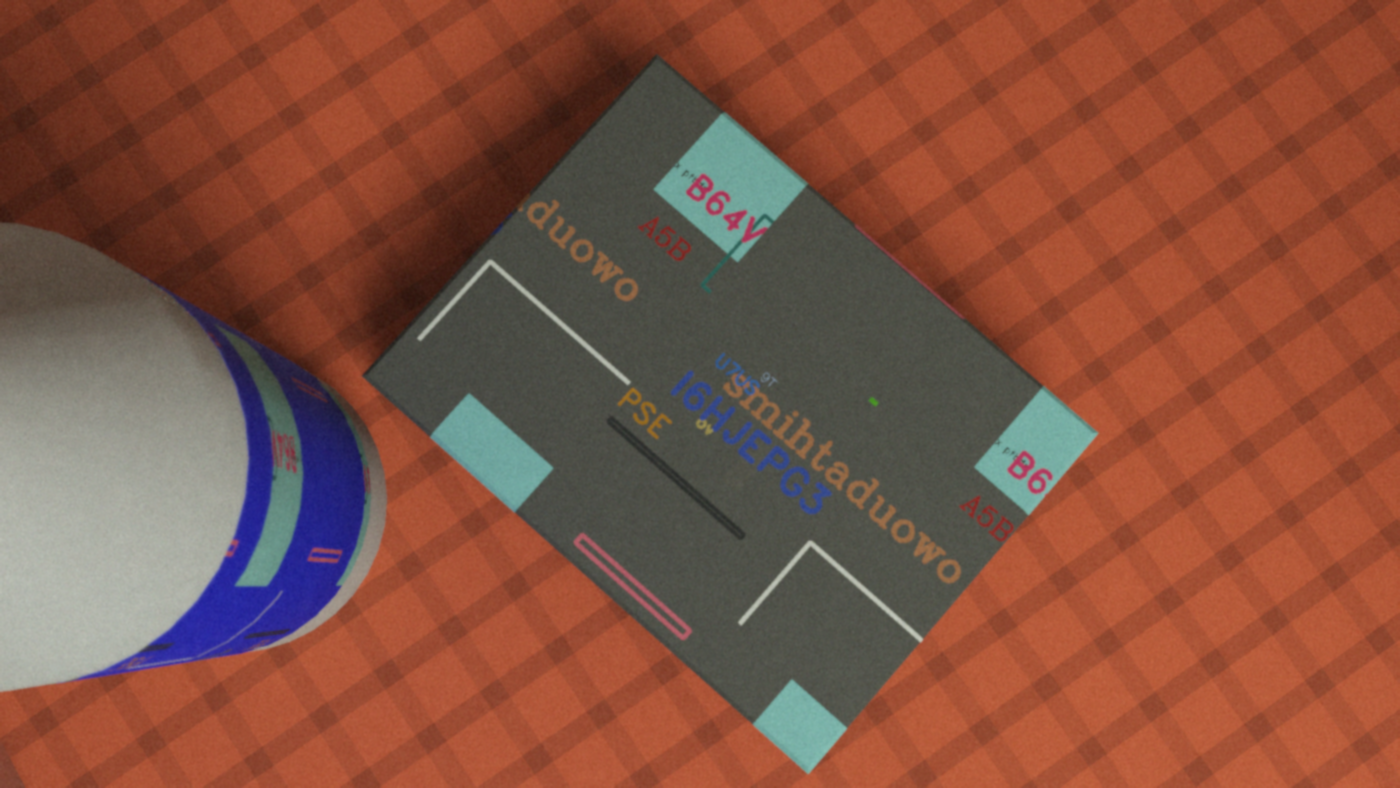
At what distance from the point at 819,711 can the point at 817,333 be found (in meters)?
0.059

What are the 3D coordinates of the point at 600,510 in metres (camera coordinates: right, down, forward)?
(-0.016, 0.018, 0.250)

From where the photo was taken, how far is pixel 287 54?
0.939ft

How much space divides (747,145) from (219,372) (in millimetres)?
104

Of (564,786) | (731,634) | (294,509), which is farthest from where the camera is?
(564,786)

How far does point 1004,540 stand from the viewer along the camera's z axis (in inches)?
9.86

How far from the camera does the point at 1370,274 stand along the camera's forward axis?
0.933 ft

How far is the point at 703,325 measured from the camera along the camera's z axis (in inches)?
9.97

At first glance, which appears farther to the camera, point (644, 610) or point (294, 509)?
point (644, 610)

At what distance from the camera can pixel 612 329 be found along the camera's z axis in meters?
0.253

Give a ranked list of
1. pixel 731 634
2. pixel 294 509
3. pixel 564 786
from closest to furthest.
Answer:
1. pixel 294 509
2. pixel 731 634
3. pixel 564 786

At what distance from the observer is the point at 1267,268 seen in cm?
28.4

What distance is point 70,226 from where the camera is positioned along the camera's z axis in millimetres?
282

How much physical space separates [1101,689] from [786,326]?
0.085 metres

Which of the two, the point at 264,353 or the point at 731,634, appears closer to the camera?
the point at 264,353

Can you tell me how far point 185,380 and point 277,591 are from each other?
0.057 metres

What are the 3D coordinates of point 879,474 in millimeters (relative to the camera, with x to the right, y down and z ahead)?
(28, 13, 251)

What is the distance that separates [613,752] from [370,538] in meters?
0.055

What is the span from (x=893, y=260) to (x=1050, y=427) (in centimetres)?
3.6

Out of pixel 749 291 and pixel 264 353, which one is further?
pixel 749 291

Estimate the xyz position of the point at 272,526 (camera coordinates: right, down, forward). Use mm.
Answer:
(-54, 17, 202)

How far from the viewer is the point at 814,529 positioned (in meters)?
0.250

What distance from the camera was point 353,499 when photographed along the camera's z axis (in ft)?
0.814
